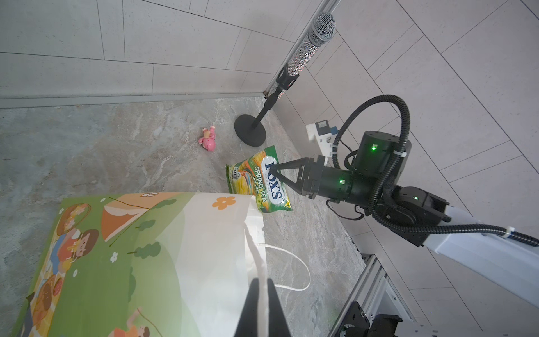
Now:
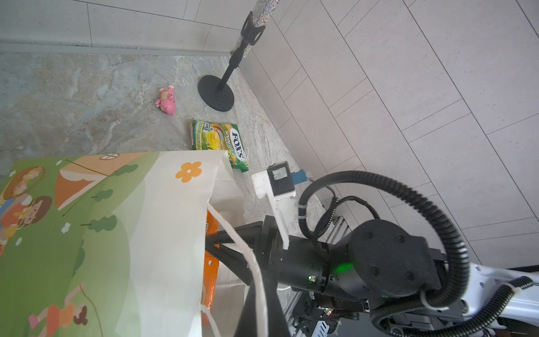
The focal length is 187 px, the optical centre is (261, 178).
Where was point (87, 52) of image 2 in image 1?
[149, 100]
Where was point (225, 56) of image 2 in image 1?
[258, 95]
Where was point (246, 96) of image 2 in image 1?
[276, 132]
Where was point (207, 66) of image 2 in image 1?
[243, 106]
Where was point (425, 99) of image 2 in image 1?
[466, 139]
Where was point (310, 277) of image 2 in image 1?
moved
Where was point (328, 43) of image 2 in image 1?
[357, 85]
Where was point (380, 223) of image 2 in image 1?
moved
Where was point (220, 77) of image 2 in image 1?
[254, 116]
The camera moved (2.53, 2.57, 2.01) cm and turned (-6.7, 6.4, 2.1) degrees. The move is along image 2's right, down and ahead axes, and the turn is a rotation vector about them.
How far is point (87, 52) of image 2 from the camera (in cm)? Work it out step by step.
Match in image 1: (149, 100)
Lens distortion: small, but non-square pixels can throw off triangulation
Estimated depth ≈ 40.8 cm
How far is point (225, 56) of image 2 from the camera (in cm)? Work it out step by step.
Match in image 1: (258, 95)
Lens distortion: small, but non-square pixels can throw off triangulation
Estimated depth ≈ 69.6 cm
